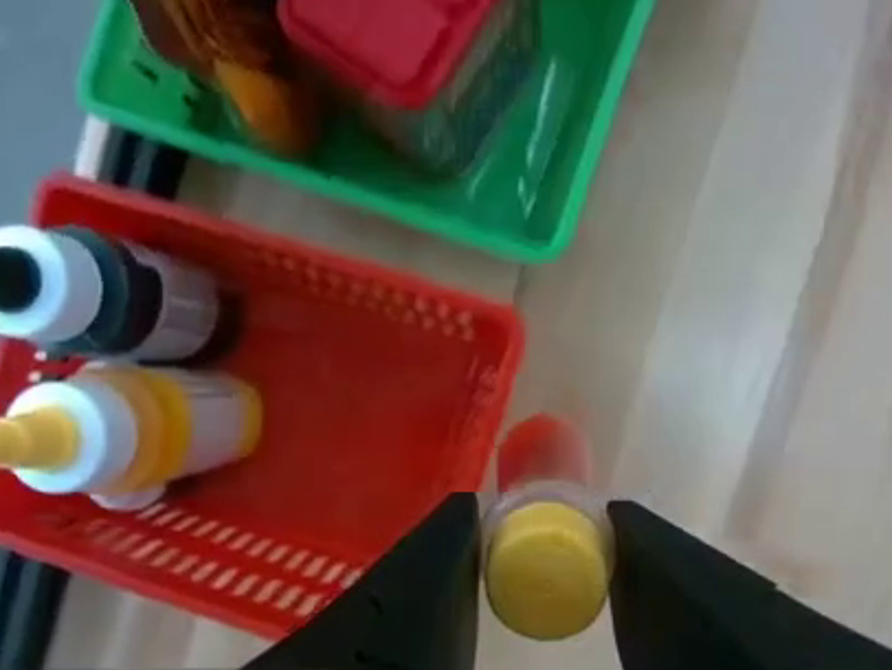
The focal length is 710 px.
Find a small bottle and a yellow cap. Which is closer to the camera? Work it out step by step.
Small bottle: at (69, 288), depth ≈ 17.1 cm
Yellow cap: at (548, 552), depth ≈ 9.0 cm
Compare the depths: 9.0 < 17.1
Closer to the camera: yellow cap
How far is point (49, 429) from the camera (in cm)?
16.2
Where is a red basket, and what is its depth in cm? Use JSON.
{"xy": [376, 354], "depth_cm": 26.0}
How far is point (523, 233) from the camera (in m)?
0.254
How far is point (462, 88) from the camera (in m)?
0.197
